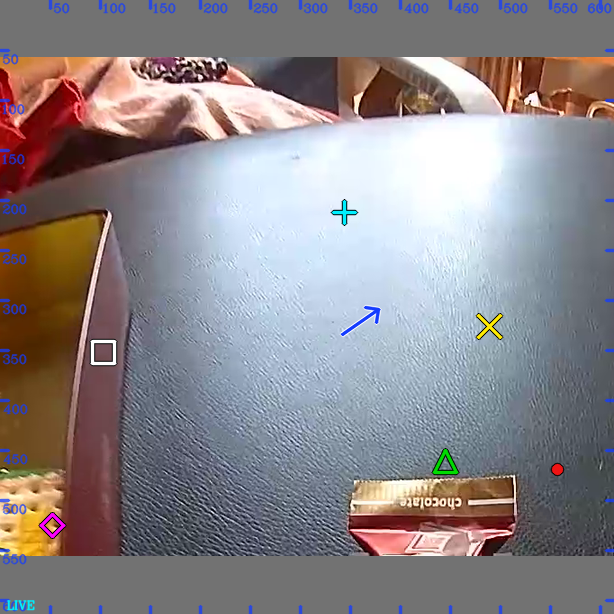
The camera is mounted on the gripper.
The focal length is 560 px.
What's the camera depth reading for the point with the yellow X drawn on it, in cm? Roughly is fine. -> 27 centimetres
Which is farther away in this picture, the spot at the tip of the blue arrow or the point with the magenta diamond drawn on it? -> the spot at the tip of the blue arrow
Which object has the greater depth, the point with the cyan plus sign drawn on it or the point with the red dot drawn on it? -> the point with the cyan plus sign drawn on it
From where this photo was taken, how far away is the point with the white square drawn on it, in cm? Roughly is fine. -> 21 centimetres
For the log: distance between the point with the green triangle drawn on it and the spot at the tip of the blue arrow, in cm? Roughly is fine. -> 10 centimetres
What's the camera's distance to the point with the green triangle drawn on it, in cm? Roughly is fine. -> 21 centimetres
